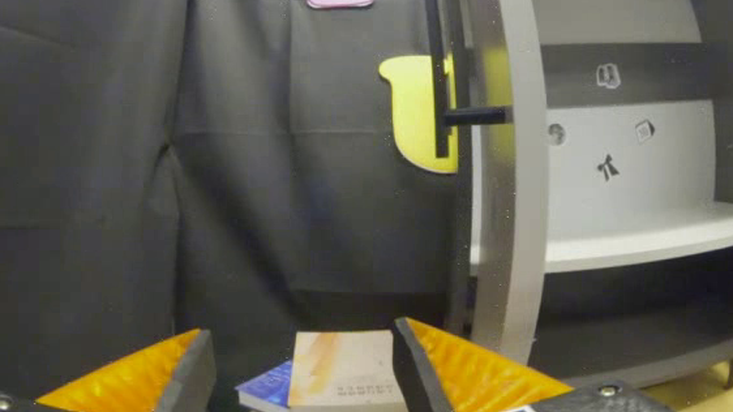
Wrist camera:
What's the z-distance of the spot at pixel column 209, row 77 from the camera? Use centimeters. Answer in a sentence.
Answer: The camera is 96.0cm from the spot at pixel column 209, row 77.
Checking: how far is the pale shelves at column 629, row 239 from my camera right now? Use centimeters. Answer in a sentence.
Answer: Its depth is about 48.7cm.
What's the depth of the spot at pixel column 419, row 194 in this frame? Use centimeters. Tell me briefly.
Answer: 94.9cm or so.
